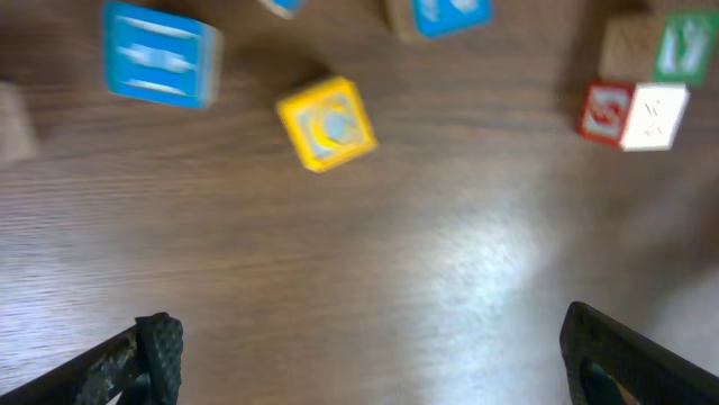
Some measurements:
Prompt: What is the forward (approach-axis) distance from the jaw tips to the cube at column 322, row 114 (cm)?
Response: 7.7 cm

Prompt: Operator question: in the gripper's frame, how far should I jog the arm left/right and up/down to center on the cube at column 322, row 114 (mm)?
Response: Left by 14 mm / up by 40 mm

